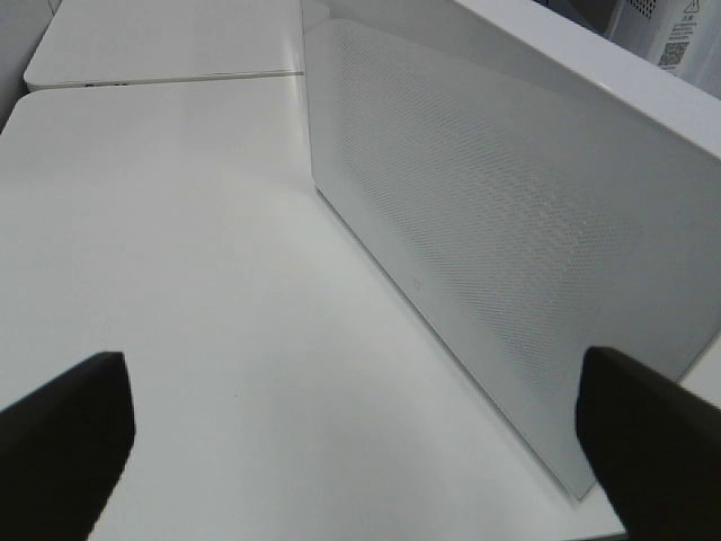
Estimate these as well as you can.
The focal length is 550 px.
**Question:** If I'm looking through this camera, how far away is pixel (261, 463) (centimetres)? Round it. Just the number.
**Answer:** 35

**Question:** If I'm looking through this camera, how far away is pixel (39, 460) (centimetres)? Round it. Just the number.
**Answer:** 9

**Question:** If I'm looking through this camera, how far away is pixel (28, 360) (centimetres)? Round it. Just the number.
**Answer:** 41

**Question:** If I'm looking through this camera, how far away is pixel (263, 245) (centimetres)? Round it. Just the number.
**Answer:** 48

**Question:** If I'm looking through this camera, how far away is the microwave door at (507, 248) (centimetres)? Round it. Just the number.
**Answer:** 29

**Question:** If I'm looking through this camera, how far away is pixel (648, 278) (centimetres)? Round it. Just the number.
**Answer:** 21

